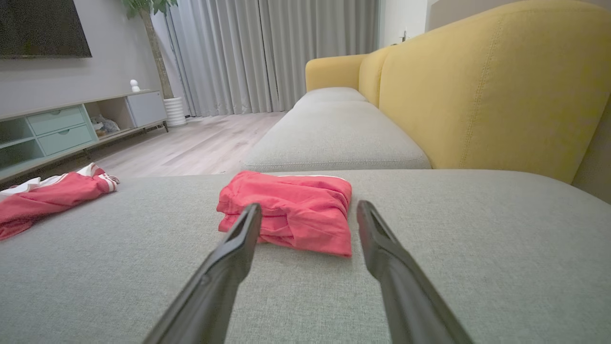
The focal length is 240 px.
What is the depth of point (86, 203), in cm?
42.9
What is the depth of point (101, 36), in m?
2.34
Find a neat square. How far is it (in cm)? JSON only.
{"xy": [291, 215], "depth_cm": 24.3}
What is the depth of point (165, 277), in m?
0.25
